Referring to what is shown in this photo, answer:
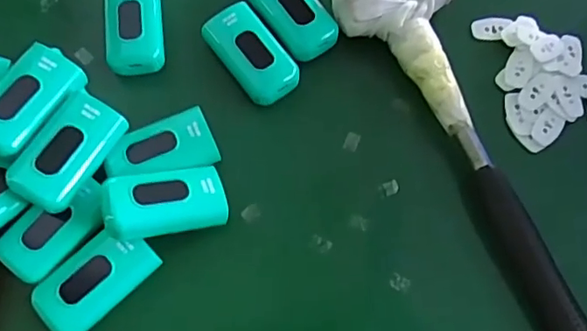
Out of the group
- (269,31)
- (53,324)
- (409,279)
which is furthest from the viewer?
(269,31)

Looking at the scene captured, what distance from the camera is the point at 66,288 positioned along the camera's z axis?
29.3 centimetres

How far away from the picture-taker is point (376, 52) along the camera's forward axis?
14.32 inches

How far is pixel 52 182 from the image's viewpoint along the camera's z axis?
0.963 feet

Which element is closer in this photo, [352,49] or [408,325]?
[408,325]

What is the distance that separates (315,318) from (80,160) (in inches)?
6.45

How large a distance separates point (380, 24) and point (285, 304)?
18.7 cm

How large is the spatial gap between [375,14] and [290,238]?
15.2 centimetres

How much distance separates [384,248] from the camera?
0.326 metres

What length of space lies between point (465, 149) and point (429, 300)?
95 millimetres

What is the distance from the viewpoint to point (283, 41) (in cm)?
35.6

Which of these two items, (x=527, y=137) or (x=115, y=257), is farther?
(x=527, y=137)

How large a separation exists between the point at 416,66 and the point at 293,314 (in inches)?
6.87

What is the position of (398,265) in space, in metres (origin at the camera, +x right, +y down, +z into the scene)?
(0.063, 0.060, 0.324)

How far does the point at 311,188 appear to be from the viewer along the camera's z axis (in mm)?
341

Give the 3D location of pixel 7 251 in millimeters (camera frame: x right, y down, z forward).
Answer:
(-159, 48, 302)

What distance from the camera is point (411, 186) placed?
0.340 metres

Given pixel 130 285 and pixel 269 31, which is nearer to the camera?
pixel 130 285

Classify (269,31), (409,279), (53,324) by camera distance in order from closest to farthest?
(53,324)
(409,279)
(269,31)

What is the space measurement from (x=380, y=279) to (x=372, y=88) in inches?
4.90

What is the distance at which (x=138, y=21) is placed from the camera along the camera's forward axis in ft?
1.142

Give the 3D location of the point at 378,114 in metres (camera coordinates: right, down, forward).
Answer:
(0.055, -0.033, 0.353)

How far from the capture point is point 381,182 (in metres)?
0.340
